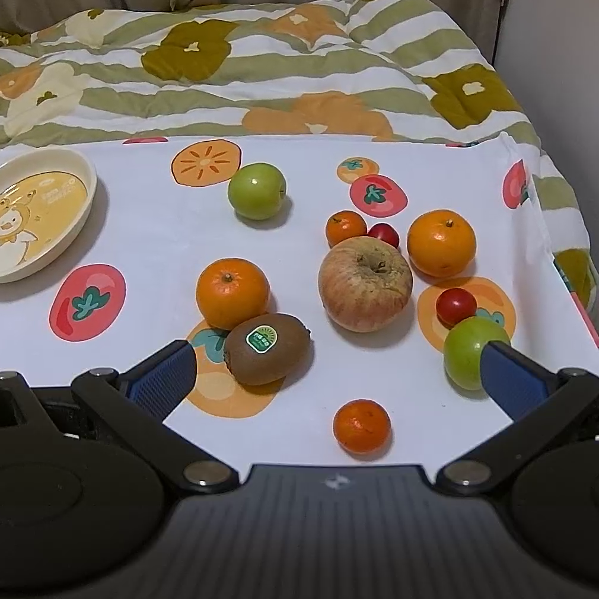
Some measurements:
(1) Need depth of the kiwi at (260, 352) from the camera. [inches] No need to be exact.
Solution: 12 in
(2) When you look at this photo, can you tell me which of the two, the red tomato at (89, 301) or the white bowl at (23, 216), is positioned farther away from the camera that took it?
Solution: the white bowl
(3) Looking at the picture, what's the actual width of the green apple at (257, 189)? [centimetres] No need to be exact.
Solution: 5 cm
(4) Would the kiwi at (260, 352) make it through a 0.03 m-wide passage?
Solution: no
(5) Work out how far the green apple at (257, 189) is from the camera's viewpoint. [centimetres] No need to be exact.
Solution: 40 cm
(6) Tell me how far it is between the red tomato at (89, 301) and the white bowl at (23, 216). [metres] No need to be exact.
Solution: 0.16 m
